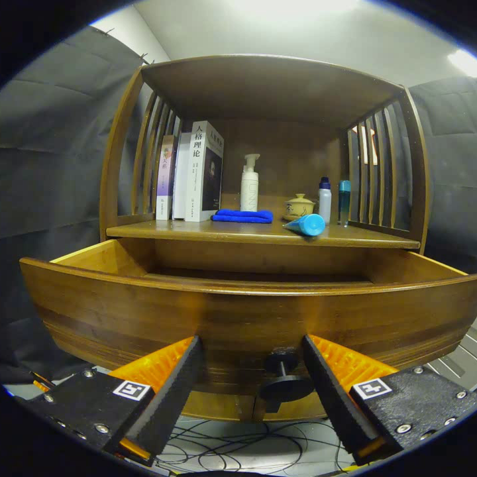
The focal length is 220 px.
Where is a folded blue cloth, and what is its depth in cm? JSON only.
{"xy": [243, 216], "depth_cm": 48.6}
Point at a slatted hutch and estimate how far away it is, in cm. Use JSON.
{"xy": [384, 165], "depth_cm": 41.2}
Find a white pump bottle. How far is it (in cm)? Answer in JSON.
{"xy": [250, 185], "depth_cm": 53.6}
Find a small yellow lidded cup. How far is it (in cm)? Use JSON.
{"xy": [298, 205], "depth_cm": 51.7}
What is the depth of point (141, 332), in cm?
13.8
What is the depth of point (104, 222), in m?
0.29
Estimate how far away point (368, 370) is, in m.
0.08
